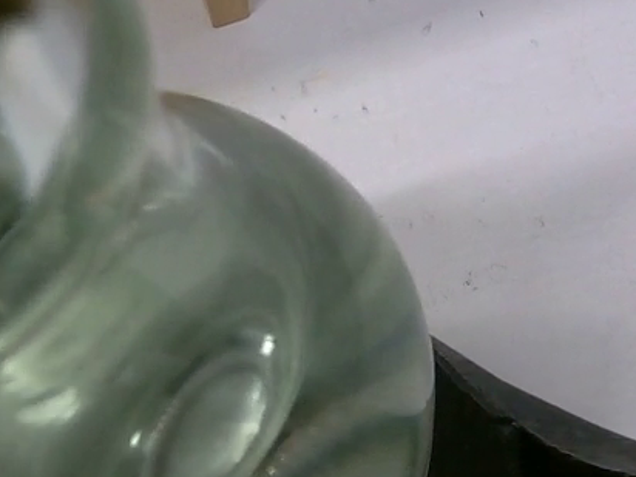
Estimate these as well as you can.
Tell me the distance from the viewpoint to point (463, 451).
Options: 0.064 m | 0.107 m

0.107 m

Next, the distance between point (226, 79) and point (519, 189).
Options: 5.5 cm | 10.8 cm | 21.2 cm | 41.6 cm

10.8 cm

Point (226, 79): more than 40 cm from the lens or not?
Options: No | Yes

No

